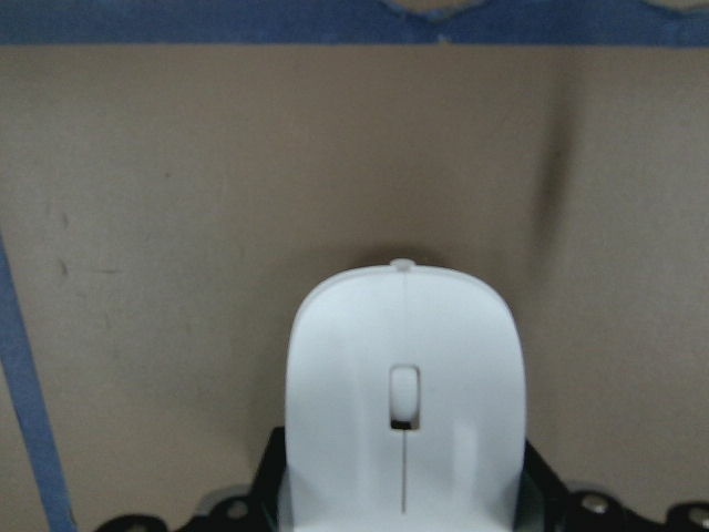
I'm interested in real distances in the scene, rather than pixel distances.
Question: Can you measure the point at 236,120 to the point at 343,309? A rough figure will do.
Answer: The segment joining the point at 236,120 and the point at 343,309 has a length of 5 centimeters.

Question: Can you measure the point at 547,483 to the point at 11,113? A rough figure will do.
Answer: The segment joining the point at 547,483 and the point at 11,113 has a length of 15 centimeters.

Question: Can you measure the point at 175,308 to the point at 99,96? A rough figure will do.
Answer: The segment joining the point at 175,308 and the point at 99,96 has a length of 6 centimeters.

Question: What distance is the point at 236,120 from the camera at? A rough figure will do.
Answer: The distance from the camera to the point at 236,120 is 12 centimeters.

